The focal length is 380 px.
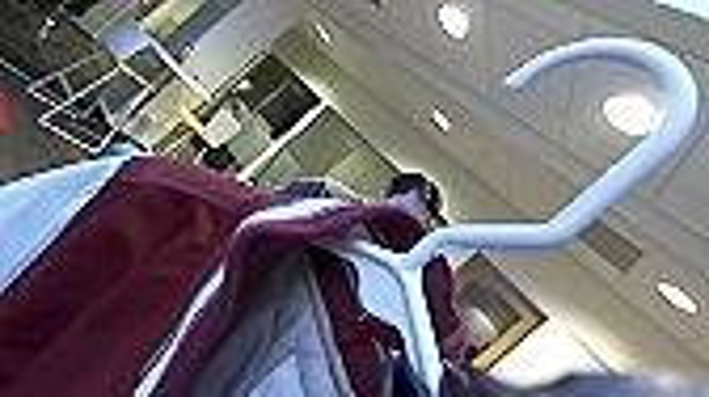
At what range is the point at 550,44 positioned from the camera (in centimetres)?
206.5

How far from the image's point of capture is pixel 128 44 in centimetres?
304.4

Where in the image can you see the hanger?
(550, 225)
